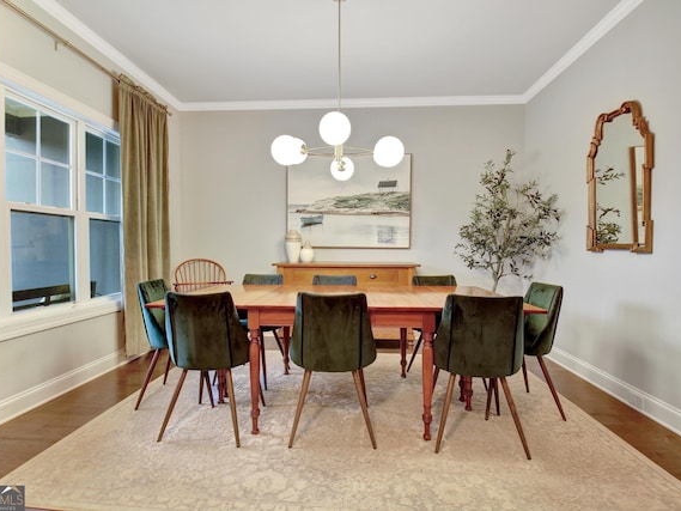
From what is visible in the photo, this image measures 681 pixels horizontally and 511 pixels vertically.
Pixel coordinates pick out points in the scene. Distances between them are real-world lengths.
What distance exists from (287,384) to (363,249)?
1.92 m

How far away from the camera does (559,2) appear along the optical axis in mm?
2487

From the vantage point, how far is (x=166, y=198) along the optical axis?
12.0ft

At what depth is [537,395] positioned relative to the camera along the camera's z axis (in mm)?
2593

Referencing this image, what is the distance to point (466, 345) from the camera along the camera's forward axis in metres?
1.86

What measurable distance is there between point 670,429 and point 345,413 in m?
1.93

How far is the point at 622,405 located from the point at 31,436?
3721 millimetres

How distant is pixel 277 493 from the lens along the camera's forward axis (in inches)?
60.2

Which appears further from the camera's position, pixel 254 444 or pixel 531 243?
pixel 531 243

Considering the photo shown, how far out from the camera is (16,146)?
2.31m

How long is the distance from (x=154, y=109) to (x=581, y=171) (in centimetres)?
406

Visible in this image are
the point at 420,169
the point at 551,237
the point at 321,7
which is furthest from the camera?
the point at 420,169

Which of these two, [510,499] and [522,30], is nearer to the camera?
[510,499]

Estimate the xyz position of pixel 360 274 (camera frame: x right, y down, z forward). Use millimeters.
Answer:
(215, 204, 3782)

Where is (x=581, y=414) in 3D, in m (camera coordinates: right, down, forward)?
(1.54, 1.02, 2.30)

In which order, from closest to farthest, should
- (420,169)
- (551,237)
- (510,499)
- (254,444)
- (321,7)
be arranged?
(510,499) < (254,444) < (321,7) < (551,237) < (420,169)

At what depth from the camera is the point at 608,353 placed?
2734 mm

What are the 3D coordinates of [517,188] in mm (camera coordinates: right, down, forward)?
(2003, -760, 4049)

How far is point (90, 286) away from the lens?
295cm

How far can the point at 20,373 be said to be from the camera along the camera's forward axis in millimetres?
2230

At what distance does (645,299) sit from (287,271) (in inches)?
117

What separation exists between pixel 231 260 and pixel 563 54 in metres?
3.93

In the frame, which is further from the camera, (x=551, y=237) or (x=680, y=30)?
(x=551, y=237)
